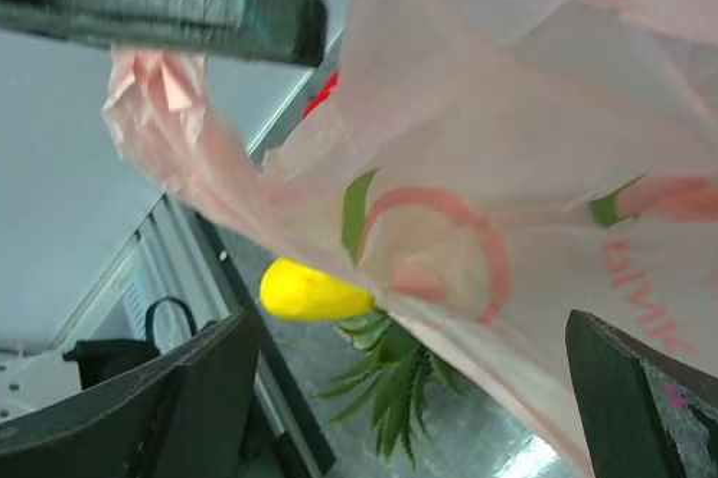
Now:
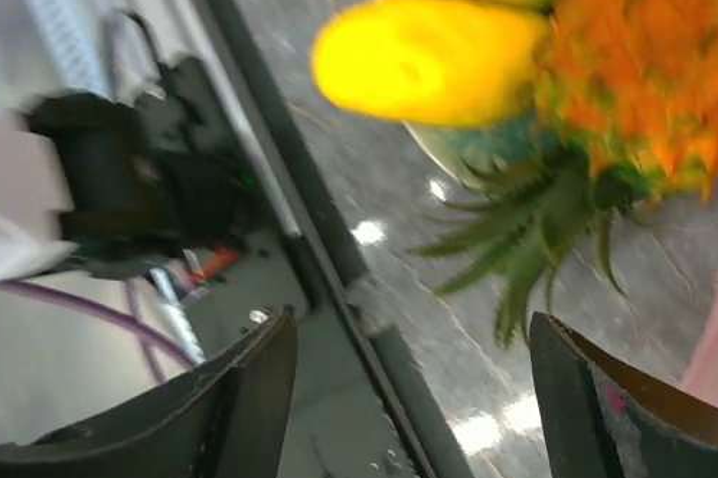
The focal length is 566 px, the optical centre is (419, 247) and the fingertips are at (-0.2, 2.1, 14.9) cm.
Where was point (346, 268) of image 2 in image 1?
[323, 457]
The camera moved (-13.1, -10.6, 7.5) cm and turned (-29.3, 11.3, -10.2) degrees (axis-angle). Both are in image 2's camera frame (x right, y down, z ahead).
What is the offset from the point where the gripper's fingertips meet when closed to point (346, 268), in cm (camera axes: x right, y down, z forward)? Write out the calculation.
Same point in image 1: (323, 457)
Lens distortion: small
Corrected for the turn = (323, 457) rotated by (29.3, -11.3, 10.2) degrees = (197, 131)
Shift in x = 197 - 346 = -149 px
Pixels from centre = 197 - 419 = -222 px
Depth = (focal length * move right - pixels from centre * move ahead) / shift = (566 * (-13.1) - (-222) * 7.5) / (-149) = (-7414.6 - (-1665)) / (-149) = -5749.6 / (-149) = 38.6 cm
Right of the camera = (x - centre x) * depth / focal length = (346 - 419) * 38.6 / 566 = -5.0 cm
Down from the camera = (y - centre y) * depth / focal length = (268 - 247) * 38.6 / 566 = 1.4 cm
From the fingertips = (right, down, depth) - fingertips = (-5.0, 1.4, 38.6) - (-0.2, 2.1, 14.9) = (-4.8, -0.7, 23.7) cm
Is that point where the fingertips would close? no
